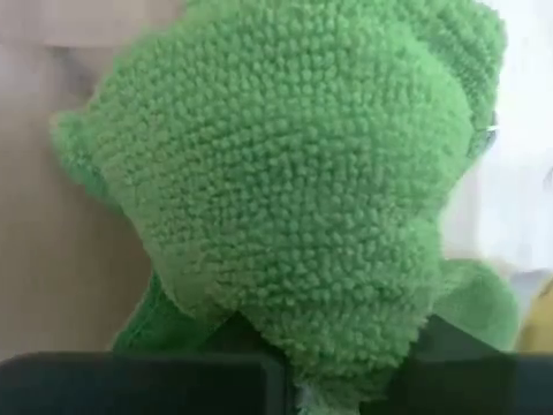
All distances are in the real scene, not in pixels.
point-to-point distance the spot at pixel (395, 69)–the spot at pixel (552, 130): 19.5cm
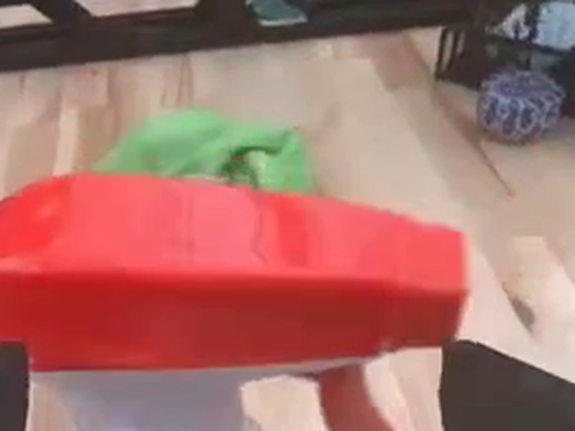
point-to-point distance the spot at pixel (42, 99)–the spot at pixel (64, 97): 2.3cm
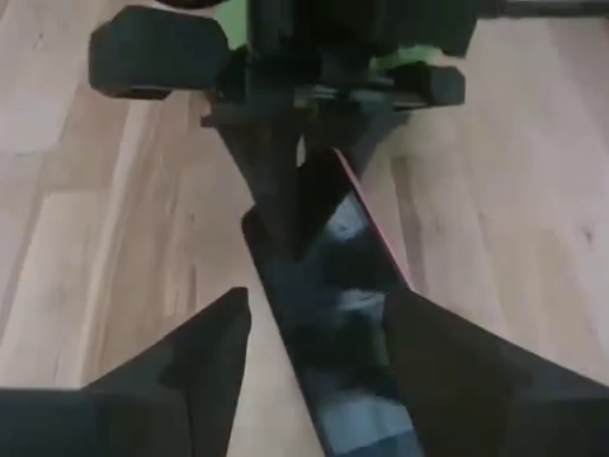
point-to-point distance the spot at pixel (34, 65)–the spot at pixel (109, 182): 14.4cm
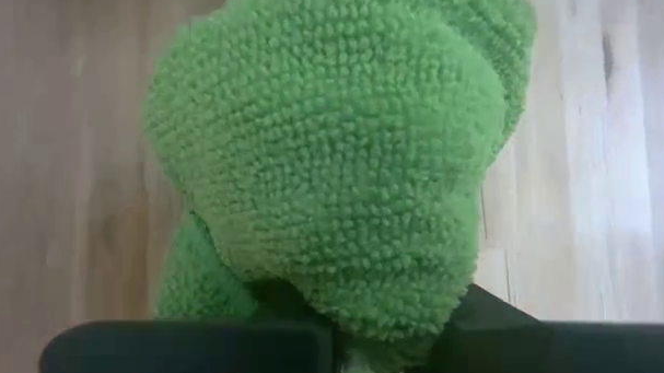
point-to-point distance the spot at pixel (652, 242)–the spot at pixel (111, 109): 29.3cm
